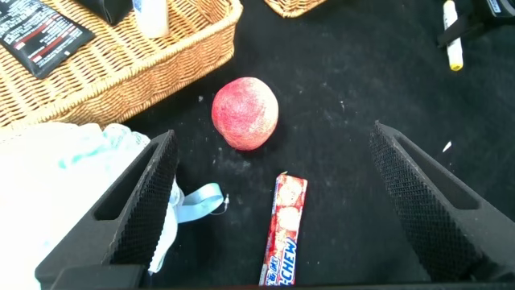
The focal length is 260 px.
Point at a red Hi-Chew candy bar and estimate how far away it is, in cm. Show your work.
Location: (278, 272)
Opposite edges: (269, 229), (298, 234)
Size in the image = sqrt((298 - 269)^2 + (234 - 229)^2) = 29 px
True size ≈ 2.7 cm
Depth = focal length * true size / size in the image = 260 * 2.7 / 29 = 24.2 cm
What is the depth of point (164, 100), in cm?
29.6
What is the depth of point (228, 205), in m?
0.263
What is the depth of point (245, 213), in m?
0.263
